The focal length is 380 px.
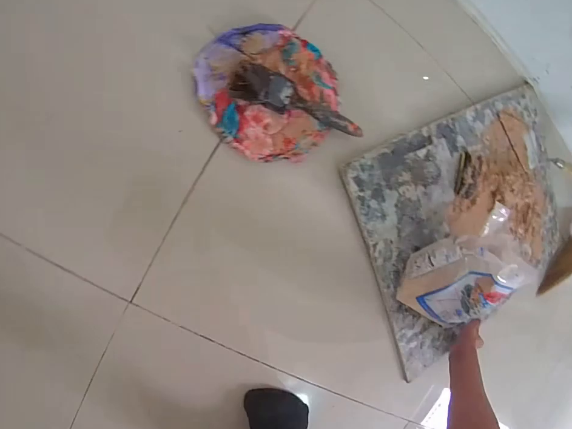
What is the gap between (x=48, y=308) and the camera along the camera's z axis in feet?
1.331

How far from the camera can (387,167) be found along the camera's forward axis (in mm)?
564

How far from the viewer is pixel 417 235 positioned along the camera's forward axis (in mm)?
602

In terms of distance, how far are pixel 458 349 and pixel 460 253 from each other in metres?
0.180

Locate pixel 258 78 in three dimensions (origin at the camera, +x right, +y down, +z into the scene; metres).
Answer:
(-0.030, -0.171, 0.446)

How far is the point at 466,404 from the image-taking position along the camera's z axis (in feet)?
1.349

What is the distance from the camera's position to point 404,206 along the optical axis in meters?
0.588

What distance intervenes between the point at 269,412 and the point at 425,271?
328 millimetres

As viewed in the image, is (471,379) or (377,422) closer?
(471,379)

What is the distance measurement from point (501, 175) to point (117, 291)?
0.696 meters

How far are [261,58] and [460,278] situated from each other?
0.420 metres

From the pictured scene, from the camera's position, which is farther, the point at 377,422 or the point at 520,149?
the point at 520,149

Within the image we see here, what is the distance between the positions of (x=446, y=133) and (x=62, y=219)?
1.998 feet

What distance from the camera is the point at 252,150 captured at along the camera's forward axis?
1.584 feet

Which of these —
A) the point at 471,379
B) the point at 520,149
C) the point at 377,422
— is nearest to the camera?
the point at 471,379

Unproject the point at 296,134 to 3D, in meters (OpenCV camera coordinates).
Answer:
(0.016, -0.110, 0.505)

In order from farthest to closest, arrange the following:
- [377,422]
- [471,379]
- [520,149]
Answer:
[520,149], [377,422], [471,379]

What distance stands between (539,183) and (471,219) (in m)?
0.282

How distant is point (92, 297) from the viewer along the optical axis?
0.427 meters

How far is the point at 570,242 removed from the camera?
2.658ft

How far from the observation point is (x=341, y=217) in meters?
0.548

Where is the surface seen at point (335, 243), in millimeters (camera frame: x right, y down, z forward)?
(73, 41, 549)
